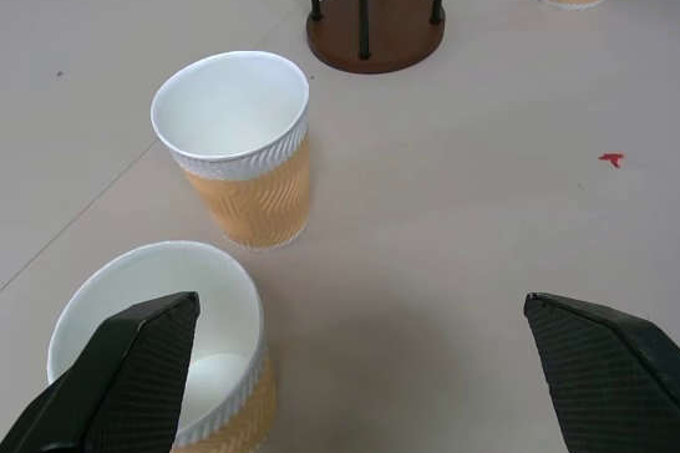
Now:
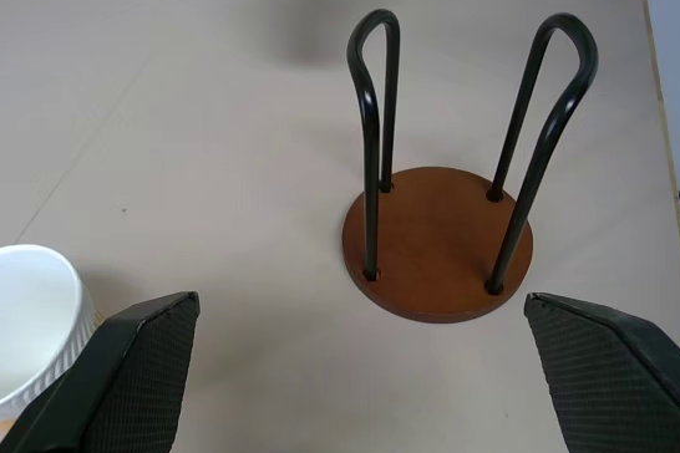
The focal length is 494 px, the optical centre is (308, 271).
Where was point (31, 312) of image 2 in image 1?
[242, 123]
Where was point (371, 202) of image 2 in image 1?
moved
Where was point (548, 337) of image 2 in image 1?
on the gripper
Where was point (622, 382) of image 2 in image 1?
on the gripper
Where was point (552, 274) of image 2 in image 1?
out of view
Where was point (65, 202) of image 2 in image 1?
hidden
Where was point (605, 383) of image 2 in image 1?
on the gripper
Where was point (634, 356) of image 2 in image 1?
on the gripper
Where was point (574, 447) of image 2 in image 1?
on the gripper
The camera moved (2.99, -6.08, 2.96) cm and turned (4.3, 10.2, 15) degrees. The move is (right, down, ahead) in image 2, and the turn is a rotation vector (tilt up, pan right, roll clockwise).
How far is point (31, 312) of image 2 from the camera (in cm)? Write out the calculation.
In image 1: (242, 123)
Lens distortion: small
Corrected for the turn = (242, 123) rotated by (-4.3, -10.2, -15) degrees = (119, 191)
Disparity in y = 191 - 312 = -121 px
Pixels from centre = 191 - 271 = -80 px
Depth = (focal length * move down - pixels from centre * move ahead) / disparity = (494 * (-6.08) - (-80) * 2.96) / (-121) = (-3003.52 - (-236.8)) / (-121) = -2766.72 / (-121) = 22.9 cm
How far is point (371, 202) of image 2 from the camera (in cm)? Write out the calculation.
In image 1: it moved, so can't triangulate
Estimated depth ≈ 21.8 cm
